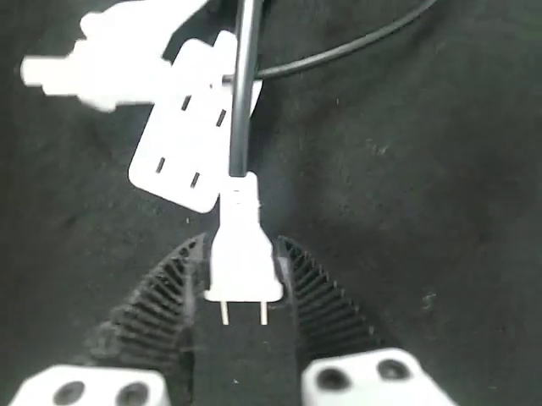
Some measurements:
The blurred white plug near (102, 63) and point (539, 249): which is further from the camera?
point (539, 249)

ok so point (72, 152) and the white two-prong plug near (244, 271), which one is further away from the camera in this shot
point (72, 152)

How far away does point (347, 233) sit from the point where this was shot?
15.6 cm

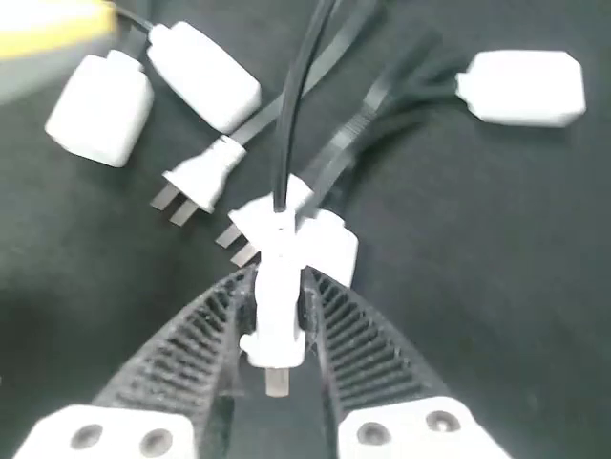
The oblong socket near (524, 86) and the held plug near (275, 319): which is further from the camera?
the oblong socket

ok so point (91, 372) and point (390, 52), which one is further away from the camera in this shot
point (390, 52)

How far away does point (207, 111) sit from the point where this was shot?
21.4 cm

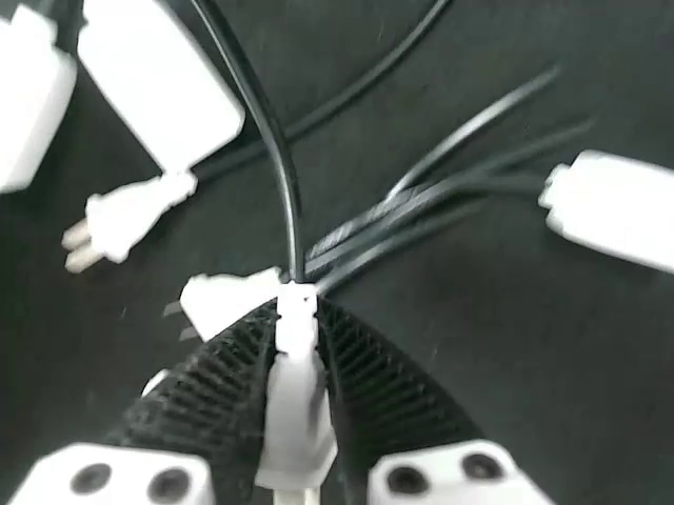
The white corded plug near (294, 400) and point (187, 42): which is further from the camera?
point (187, 42)

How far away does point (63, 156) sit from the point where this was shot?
17.2 cm

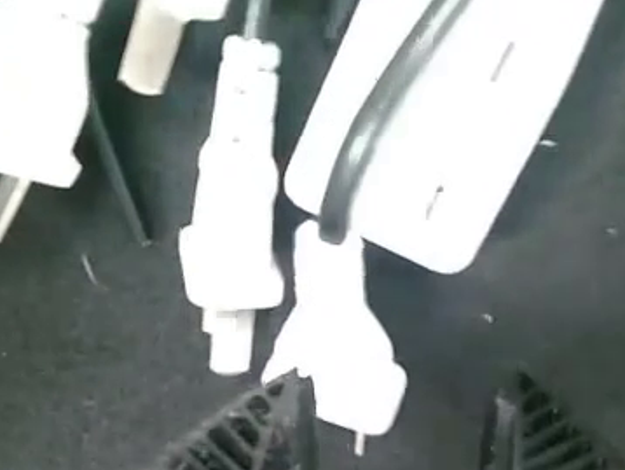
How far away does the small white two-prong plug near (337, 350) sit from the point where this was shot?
12.6 cm

